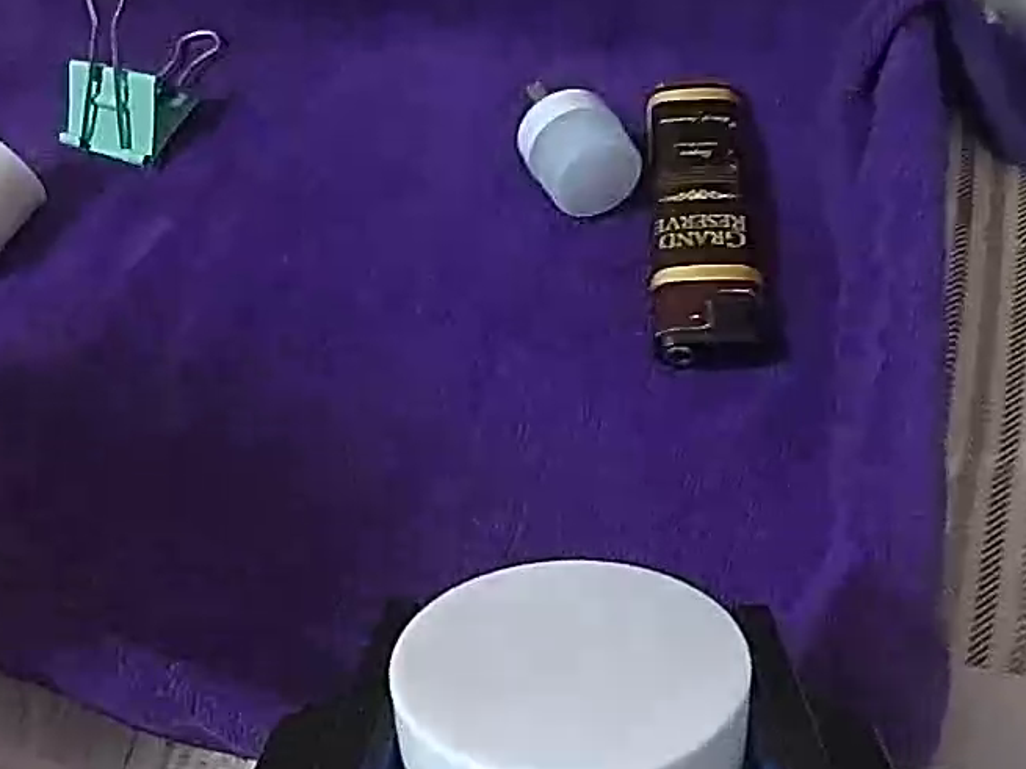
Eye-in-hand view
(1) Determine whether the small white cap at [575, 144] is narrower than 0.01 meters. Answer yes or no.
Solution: No
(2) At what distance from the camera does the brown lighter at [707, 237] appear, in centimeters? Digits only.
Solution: 20.4
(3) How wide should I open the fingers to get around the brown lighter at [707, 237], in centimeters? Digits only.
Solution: 2.4
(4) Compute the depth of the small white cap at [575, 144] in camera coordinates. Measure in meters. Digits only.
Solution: 0.209
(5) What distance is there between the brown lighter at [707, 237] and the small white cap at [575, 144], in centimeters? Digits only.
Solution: 3.6
